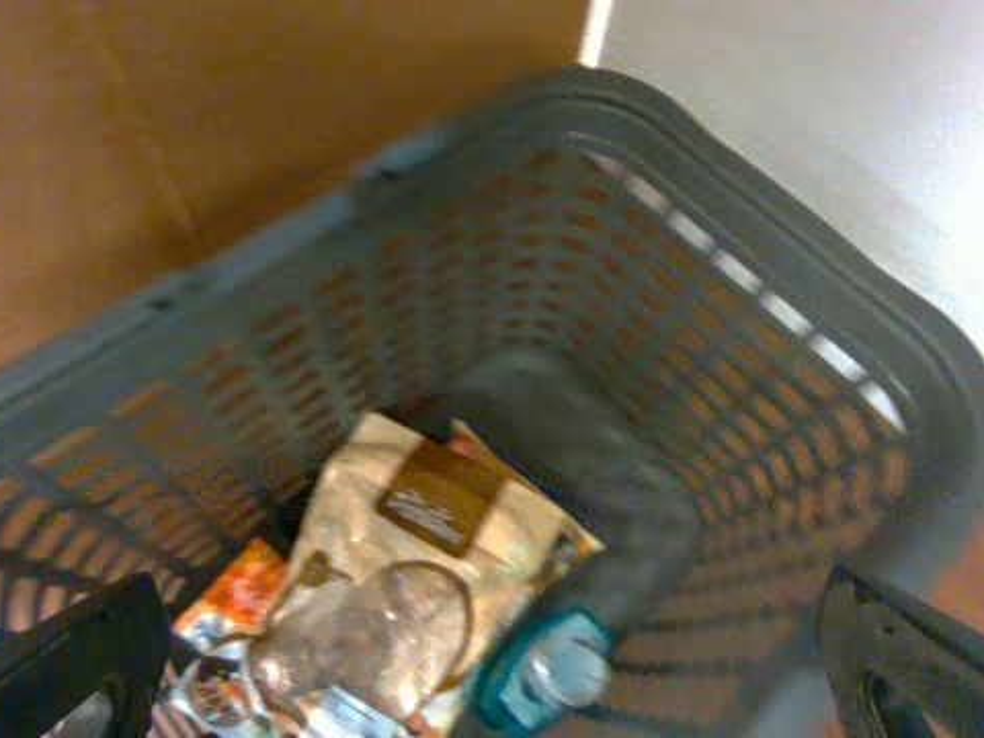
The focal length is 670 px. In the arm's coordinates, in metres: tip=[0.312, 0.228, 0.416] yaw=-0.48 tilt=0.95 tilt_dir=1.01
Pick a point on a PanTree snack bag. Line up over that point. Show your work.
PanTree snack bag: pixel (435, 544)
Spot straight below the gripper: (432, 698)
Error right in the picture ≈ -0.002 m
Error up in the picture ≈ 0.089 m
Picture right, in the arm's axes = (cos(yaw), sin(yaw)) = (cos(-0.48), sin(-0.48)) = (0.887, -0.462)
Picture up, in the arm's axes = (-sin(yaw), cos(yaw)) = (0.462, 0.887)
Move = error right · picture right + error up · picture up = -0.002 · (0.887, -0.462) + 0.089 · (0.462, 0.887) = (0.039, 0.080) m
Target = tip + move = (0.312, 0.228) + (0.039, 0.080) = (0.351, 0.308) m
Distance to move = √(0.039² + 0.080²) = 0.089 m
Lined up before moving (within 0.02 m)? 0.089 ≥ 0.02, so no
